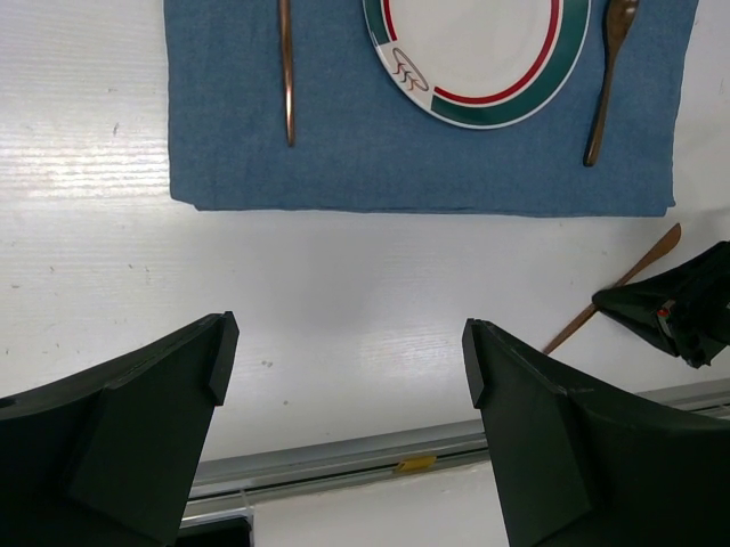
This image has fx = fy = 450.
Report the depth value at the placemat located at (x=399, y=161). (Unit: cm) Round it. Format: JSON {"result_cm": 37}
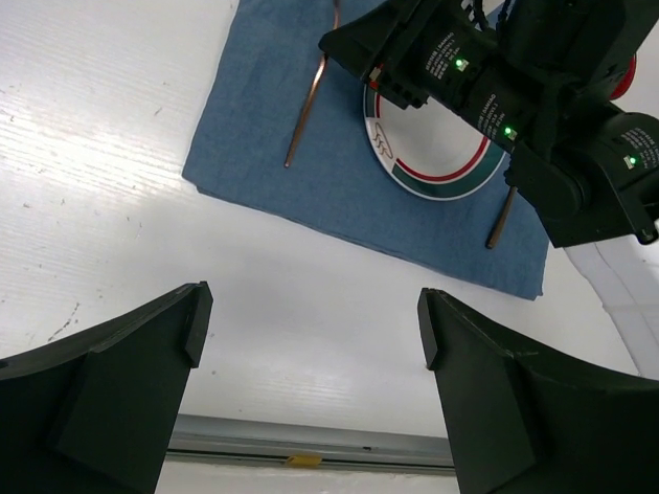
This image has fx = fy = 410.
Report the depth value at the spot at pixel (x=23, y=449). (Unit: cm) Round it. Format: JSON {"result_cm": 7}
